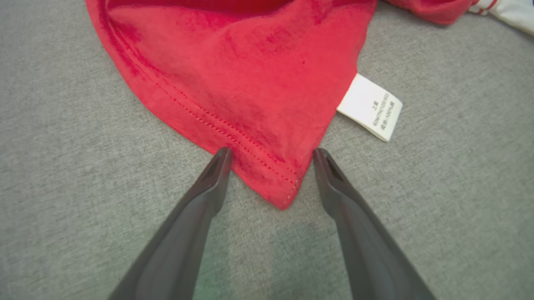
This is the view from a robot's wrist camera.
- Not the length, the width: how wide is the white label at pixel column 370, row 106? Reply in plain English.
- To grasp the white label at pixel column 370, row 106, the gripper must open about 3.1 cm.
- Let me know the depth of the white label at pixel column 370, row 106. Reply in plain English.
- The photo places the white label at pixel column 370, row 106 at a depth of 10.5 cm.
